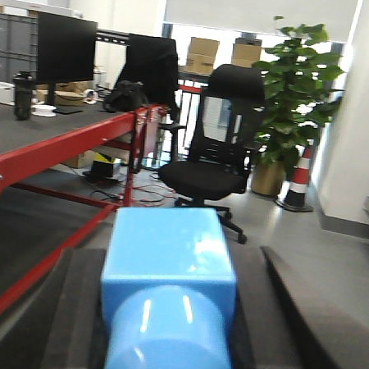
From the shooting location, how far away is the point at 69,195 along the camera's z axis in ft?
8.26

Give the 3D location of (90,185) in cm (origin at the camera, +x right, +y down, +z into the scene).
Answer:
(-69.4, 0.9, 299.3)

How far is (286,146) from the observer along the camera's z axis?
2978 mm

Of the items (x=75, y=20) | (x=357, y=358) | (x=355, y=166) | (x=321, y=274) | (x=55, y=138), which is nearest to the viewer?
(x=357, y=358)

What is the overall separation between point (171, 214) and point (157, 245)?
0.045 feet

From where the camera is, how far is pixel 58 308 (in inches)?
3.34

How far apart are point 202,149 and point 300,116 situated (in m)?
0.95

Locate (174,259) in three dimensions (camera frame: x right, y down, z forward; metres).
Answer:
(-0.002, 0.016, 0.088)

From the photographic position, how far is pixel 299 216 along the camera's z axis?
9.984 ft

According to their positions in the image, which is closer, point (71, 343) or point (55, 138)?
point (71, 343)

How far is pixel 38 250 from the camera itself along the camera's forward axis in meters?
2.09

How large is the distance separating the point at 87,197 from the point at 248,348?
2532mm

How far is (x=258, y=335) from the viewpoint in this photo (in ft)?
0.27

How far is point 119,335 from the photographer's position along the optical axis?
77 millimetres

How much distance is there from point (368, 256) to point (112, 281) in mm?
2783

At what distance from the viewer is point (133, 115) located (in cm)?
223.3

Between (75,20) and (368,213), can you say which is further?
(368,213)
